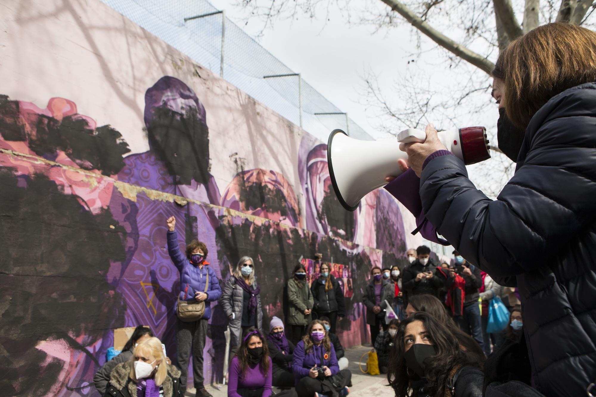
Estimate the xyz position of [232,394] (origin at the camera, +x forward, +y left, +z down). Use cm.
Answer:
(506, 71, 211)

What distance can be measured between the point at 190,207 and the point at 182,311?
5.08ft

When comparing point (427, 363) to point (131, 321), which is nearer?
point (427, 363)

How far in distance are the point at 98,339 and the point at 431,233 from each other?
4.57 metres

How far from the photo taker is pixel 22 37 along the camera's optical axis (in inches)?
192

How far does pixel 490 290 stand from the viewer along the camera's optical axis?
7.66 metres

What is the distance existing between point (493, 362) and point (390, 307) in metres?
7.32

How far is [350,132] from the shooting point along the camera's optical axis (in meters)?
12.6

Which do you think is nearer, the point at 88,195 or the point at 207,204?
the point at 88,195

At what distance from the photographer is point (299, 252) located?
9.19 m

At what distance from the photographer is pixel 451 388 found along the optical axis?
220 cm

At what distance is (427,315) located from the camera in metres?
2.74

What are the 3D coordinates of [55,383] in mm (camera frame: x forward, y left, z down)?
(4535, 2337, 1784)

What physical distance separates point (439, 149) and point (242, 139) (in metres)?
7.08

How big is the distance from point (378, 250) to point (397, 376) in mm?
11359

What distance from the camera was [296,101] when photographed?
10609mm

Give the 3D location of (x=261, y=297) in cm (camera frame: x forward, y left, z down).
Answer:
(771, 60, 163)

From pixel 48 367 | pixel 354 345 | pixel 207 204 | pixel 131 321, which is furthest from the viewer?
pixel 354 345

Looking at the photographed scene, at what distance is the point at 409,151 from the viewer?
52.0 inches

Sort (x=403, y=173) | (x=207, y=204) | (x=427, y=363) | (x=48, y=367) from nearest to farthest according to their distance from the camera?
1. (x=403, y=173)
2. (x=427, y=363)
3. (x=48, y=367)
4. (x=207, y=204)

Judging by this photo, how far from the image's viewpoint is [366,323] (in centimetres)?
1164

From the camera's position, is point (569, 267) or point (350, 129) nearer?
point (569, 267)

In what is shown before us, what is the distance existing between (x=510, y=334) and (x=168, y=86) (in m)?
5.36
